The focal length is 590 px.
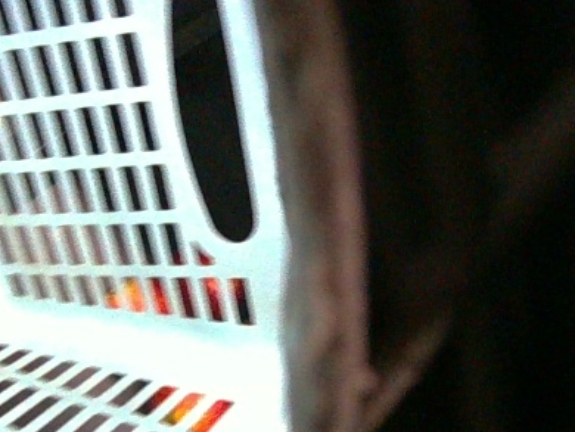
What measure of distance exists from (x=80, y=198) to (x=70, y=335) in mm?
73

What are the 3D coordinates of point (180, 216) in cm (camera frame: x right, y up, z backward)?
(-5.1, 0.0, -28.8)

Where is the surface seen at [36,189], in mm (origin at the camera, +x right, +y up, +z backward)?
(-145, 15, -351)

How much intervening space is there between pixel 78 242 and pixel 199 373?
0.098m

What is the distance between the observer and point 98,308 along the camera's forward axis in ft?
1.042

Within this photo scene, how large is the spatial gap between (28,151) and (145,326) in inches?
4.19

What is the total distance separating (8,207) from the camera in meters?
0.325

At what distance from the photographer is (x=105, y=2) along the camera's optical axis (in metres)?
0.263

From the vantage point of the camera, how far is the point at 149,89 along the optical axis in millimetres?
265

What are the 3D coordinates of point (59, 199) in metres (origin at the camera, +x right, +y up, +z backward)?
(-0.134, 0.009, -0.358)

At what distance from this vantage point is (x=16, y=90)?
299 mm

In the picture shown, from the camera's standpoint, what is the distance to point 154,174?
0.298m

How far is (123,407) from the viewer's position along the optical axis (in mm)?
268

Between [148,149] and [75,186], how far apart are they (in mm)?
51

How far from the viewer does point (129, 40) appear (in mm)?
275

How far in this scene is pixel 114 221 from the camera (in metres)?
0.300

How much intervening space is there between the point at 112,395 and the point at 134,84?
14.5 cm

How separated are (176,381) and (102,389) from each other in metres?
0.036
